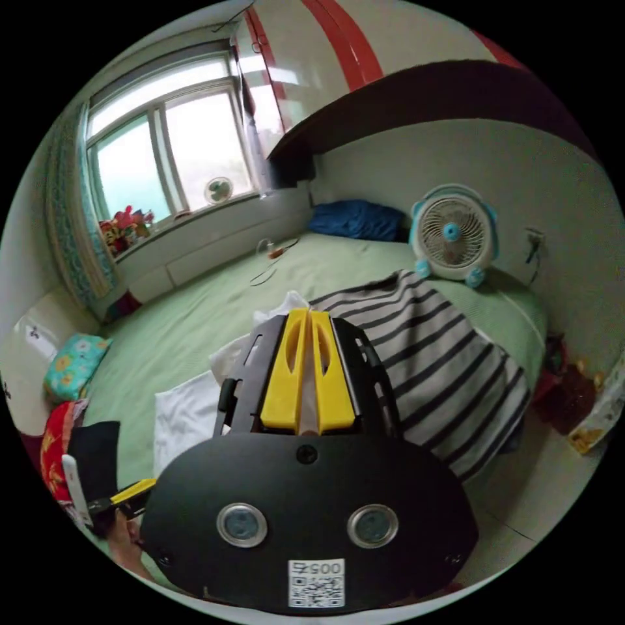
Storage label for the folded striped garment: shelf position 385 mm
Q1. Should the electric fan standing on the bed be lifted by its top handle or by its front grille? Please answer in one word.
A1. Handle

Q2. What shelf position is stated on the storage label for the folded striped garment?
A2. 385 mm

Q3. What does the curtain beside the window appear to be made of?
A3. Patterned fabric

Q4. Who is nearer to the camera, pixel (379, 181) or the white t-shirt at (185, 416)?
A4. The white t-shirt at (185, 416).

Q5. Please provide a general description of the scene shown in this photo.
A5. The photo shows a bedroom with a large bed covered by a light green sheet, on which cloth items and an electric fan are resting. A bright window with a patterned curtain is on the left, and cabinets with red stripes are mounted overhead. A black gripper with yellow jaws occupies the foreground.

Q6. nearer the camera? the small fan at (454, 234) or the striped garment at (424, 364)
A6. The striped garment is closer.

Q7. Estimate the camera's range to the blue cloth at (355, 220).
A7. Maybe 1.310m.

